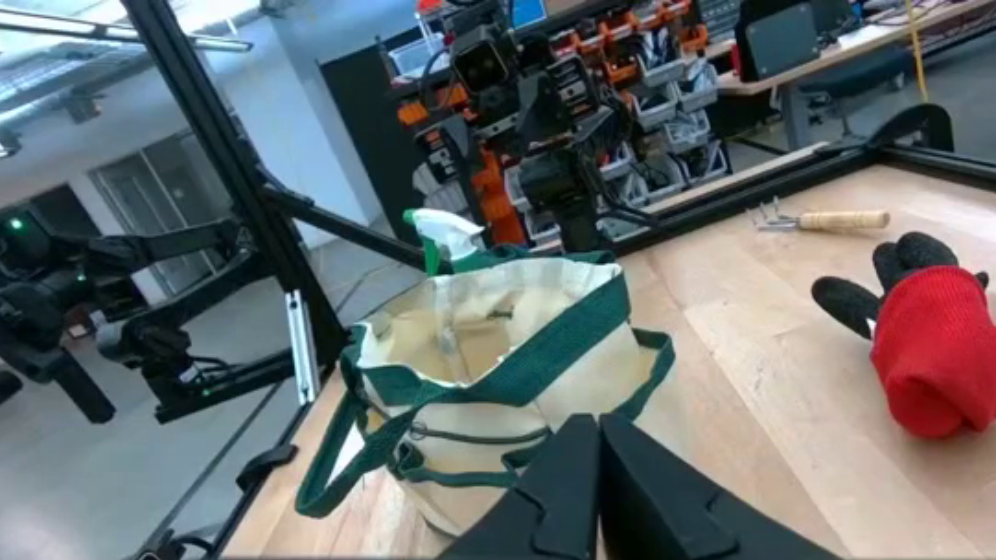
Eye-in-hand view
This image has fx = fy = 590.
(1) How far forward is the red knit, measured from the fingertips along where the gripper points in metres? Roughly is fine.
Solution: 0.16 m
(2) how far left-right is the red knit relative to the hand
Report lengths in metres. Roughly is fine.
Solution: 0.19 m to the right
